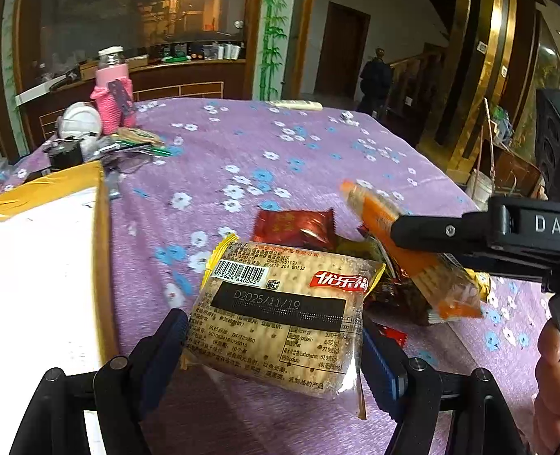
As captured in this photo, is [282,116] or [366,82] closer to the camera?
[282,116]

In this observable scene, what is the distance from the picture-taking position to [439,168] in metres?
1.836

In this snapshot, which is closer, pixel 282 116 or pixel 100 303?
pixel 100 303

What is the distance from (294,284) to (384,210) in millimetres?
81

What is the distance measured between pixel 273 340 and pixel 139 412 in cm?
5.9

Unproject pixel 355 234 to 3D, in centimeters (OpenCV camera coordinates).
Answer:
(8.4, 0.7, 27.1)

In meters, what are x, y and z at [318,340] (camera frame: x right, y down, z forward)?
(0.015, 0.044, 0.090)

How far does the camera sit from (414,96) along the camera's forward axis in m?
2.783

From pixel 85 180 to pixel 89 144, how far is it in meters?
0.113

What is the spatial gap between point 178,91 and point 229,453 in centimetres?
123.1

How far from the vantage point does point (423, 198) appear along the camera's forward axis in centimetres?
36.7

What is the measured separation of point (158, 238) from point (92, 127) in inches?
12.38

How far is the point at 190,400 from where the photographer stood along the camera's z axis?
121 millimetres

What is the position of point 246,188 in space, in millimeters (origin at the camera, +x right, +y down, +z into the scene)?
(-40, -47, 301)

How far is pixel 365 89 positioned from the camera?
2796 millimetres

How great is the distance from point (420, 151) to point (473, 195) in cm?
66.1

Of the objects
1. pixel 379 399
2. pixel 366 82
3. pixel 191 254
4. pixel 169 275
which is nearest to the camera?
pixel 379 399

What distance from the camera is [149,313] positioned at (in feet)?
0.540

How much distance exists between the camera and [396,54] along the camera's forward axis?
11.051ft

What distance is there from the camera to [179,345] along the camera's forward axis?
89mm

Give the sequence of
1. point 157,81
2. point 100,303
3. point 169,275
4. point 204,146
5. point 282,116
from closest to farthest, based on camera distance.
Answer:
point 100,303 → point 169,275 → point 204,146 → point 282,116 → point 157,81

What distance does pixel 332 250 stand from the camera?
221mm
